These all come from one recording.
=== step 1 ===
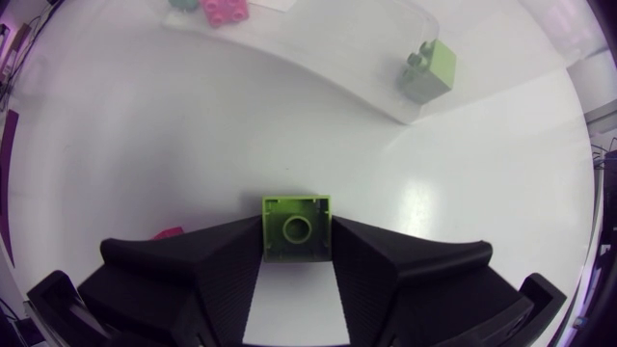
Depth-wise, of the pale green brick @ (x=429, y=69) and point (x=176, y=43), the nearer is the pale green brick @ (x=429, y=69).
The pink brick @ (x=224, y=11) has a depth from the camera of 12.2 cm.
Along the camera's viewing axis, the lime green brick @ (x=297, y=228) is 12.9 cm out.
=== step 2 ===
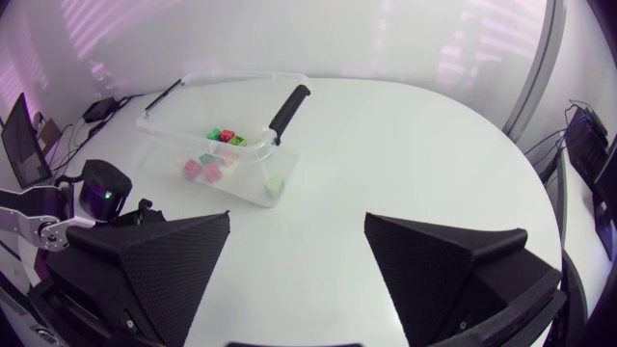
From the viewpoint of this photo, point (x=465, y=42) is 49.0 cm away.
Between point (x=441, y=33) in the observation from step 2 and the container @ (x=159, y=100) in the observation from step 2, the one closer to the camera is the container @ (x=159, y=100) in the observation from step 2.
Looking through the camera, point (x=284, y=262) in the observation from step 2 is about 32.4 cm away.
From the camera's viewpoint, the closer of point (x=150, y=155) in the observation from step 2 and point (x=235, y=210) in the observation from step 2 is point (x=235, y=210) in the observation from step 2.
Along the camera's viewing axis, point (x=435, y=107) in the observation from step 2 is 55.6 cm out.
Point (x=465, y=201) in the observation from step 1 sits 12.2 cm from the camera.
